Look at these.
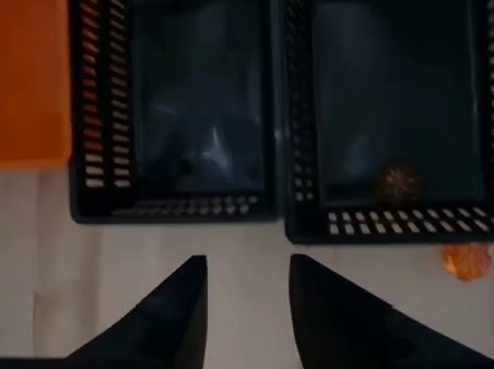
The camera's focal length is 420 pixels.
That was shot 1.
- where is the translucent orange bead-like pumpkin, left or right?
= right
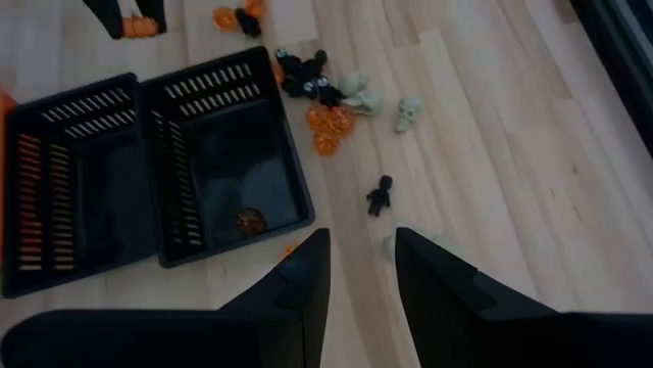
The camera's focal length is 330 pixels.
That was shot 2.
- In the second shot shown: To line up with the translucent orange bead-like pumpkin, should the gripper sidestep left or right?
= left
